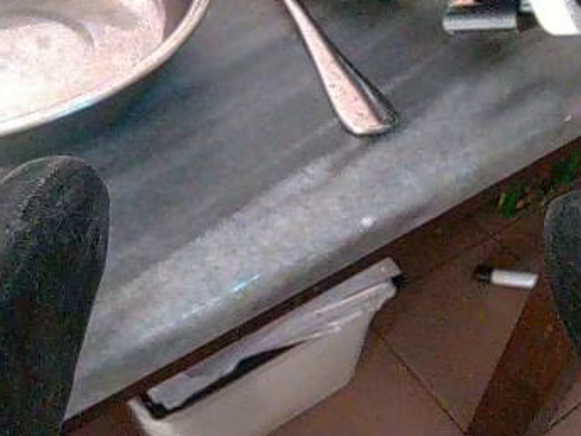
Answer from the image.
The point at (443, 201) and the point at (294, 41): how much farther off is the second one?
A: 71 mm
B: 36 mm
C: 142 mm
-> B: 36 mm
Distance from camera to the point at (115, 71) minus distance to the point at (262, 234): what is it?
A: 83 mm
B: 145 mm
C: 47 mm
-> C: 47 mm
I need the depth offset of the point at (294, 343) relative to the point at (342, 144), please.
A: 516 mm
B: 819 mm
-> A: 516 mm
depth from camera for the point at (146, 416)
A: 337 mm
B: 692 mm
-> B: 692 mm
